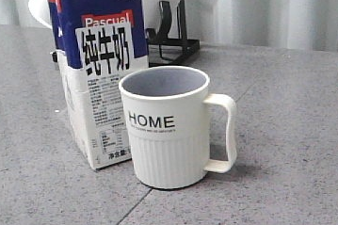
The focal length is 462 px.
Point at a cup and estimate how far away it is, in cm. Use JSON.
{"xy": [169, 126], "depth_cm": 40.4}
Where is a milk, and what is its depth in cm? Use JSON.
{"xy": [99, 53], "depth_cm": 41.9}
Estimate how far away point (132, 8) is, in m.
0.414
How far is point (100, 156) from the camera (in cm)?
47.2
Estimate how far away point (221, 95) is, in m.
0.415
